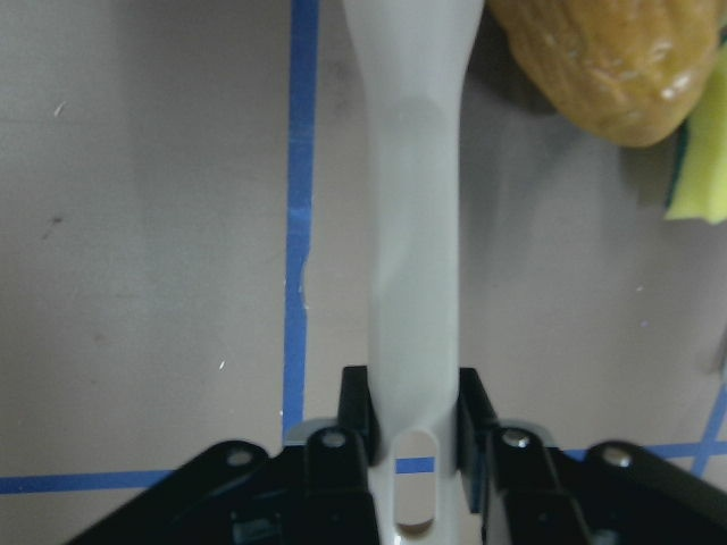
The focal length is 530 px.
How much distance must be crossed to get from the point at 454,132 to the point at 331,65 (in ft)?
0.28

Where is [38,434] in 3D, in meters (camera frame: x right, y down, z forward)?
(-0.150, 0.074, 0.238)

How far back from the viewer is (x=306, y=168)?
0.21 meters

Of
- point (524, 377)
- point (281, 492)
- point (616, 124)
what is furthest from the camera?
point (524, 377)

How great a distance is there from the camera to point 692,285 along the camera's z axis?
261 millimetres

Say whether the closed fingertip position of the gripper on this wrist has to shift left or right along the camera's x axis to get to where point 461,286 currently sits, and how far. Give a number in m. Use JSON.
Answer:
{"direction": "right", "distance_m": 0.029}

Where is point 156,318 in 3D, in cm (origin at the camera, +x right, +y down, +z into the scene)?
(-9.1, 2.0, 22.5)

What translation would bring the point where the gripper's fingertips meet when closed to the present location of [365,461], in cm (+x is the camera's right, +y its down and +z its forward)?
(-1.3, -0.1, -5.5)

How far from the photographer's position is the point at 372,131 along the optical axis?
133 millimetres

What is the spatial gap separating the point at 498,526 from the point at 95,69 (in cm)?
19.1

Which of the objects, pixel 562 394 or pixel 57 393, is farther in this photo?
pixel 562 394

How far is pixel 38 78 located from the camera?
184 mm

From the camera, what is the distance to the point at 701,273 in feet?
0.85

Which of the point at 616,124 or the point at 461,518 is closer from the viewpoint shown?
the point at 616,124

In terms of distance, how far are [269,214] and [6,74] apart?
102 millimetres

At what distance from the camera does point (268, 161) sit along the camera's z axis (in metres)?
0.21

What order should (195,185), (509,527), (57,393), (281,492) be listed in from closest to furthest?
(509,527) → (281,492) → (195,185) → (57,393)

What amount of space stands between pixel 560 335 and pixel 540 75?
13.0 cm

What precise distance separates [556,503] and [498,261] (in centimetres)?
16.5

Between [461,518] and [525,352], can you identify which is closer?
[525,352]

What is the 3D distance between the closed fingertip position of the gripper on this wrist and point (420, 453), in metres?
0.12

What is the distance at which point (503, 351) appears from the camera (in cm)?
25.9

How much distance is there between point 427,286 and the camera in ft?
0.43

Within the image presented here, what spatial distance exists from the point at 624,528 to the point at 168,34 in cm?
19.7

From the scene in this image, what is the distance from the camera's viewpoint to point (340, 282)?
0.23 metres

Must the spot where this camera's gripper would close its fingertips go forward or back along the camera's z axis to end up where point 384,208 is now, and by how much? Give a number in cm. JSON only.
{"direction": "back", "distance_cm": 2.8}

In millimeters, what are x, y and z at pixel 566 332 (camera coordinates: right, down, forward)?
(95, 30, 260)
